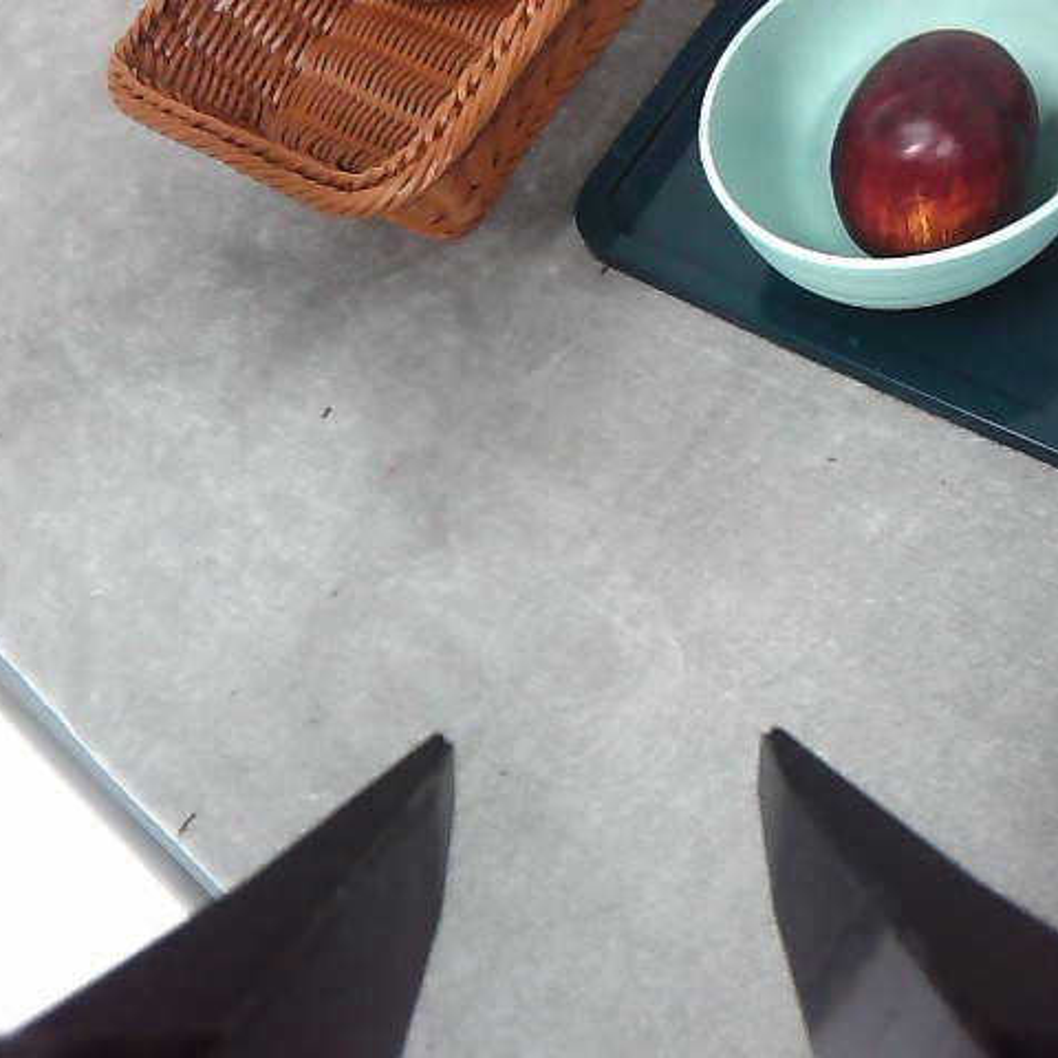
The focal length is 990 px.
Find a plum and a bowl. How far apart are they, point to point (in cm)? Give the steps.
Plum: pixel (933, 144), depth: about 28.2 cm
Bowl: pixel (763, 186), depth: about 32.5 cm
Offset in the image plane: about 4.1 cm
Depth offset = 32.5 - 28.2 = 4.3 cm
Distance = sqrt(offset in the image plane^2 + depth offset^2) = sqrt(4.1^2 + 4.3^2) = 5.9 cm
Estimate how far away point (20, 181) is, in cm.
50.8
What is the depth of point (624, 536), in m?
0.327
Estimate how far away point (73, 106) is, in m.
0.517
